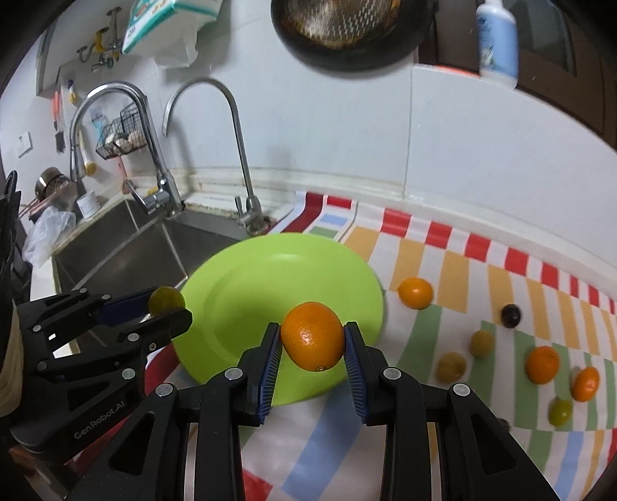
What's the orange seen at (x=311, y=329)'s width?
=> 2.8 centimetres
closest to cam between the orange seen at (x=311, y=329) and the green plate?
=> the orange
